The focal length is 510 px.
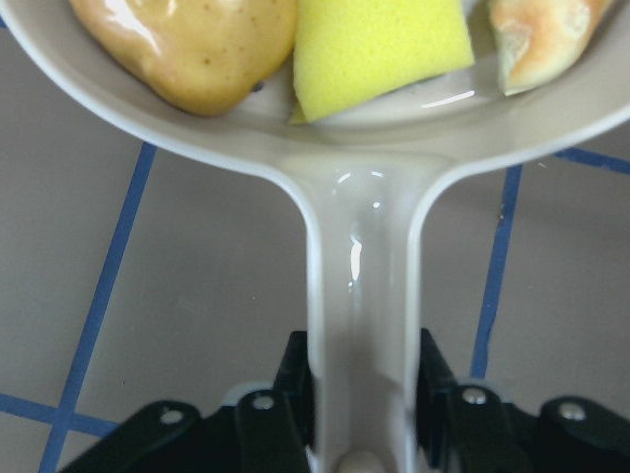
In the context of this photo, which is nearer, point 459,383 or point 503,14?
point 459,383

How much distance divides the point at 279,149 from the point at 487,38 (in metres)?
0.085

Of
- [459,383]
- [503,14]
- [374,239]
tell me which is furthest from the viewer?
[503,14]

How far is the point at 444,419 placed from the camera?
0.112 meters

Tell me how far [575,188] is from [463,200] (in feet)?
0.251

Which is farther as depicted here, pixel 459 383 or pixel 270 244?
pixel 270 244

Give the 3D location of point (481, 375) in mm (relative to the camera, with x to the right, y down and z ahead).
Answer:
(102, 85, 307)

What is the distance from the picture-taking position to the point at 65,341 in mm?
305

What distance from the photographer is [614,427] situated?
0.323 ft

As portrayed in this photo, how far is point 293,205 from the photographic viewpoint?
0.325 metres

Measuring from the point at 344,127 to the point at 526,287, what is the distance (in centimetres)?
19.8

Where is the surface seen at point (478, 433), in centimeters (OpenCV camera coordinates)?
(3.1, 3.7, 9.4)

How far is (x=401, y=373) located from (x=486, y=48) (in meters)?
0.117

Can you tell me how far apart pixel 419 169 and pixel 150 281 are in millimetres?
222

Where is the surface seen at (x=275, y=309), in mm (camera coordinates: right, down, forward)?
(-25, 45, 311)

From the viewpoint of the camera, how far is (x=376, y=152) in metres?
0.156

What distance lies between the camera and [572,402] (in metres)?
0.107

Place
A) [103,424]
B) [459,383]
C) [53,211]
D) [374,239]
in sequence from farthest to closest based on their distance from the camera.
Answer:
1. [53,211]
2. [103,424]
3. [374,239]
4. [459,383]

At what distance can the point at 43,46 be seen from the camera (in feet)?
0.449

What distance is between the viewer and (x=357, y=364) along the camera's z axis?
0.453 feet

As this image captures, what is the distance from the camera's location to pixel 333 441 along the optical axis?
0.135 m

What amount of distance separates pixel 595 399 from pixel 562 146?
0.775ft

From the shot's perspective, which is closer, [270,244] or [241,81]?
[241,81]
